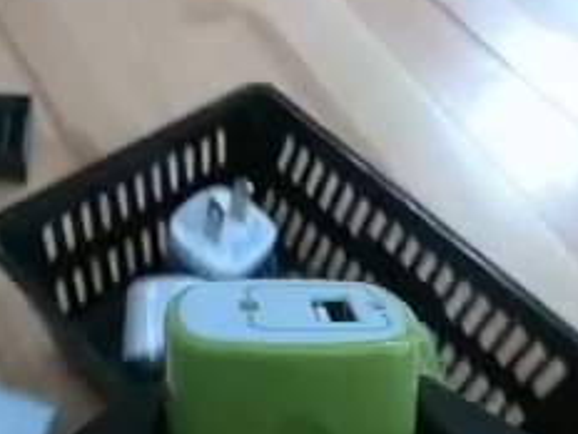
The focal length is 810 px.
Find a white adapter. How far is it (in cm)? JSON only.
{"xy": [222, 230], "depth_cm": 25.6}
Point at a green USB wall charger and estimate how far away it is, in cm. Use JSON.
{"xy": [295, 352], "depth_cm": 8.6}
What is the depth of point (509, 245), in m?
0.318
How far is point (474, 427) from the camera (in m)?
0.087
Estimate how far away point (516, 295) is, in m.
0.231
